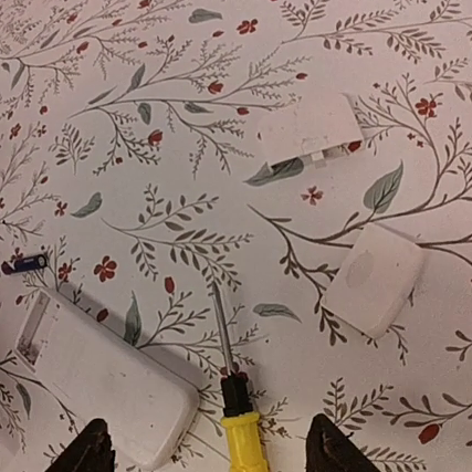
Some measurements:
**Question:** Which sideways move, left or right, lines the gripper up with the small white battery cover at (x=367, y=294)?
a) right b) left
**Answer:** a) right

**Question:** Is it true that advancing the gripper 14 centimetres would make its fingertips undershoot the small white battery cover at (x=367, y=294)?
a) Yes b) No
**Answer:** b) No

